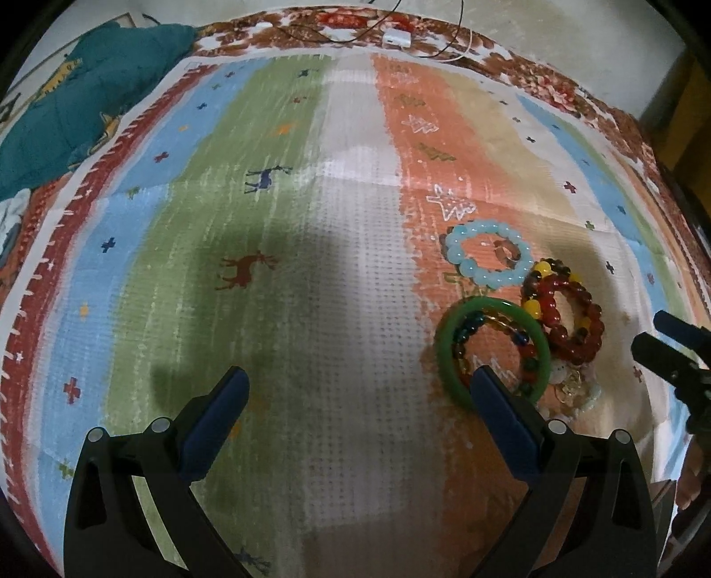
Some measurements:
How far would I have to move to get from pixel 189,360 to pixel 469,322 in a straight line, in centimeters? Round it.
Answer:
About 16 cm
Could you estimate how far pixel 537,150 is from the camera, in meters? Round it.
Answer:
About 0.29 m
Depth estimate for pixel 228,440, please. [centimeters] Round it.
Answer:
About 11 cm
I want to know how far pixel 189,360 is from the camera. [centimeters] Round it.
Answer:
About 12 cm
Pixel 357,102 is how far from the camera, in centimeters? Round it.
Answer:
About 26 cm
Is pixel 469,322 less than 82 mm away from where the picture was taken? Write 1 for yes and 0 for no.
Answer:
0
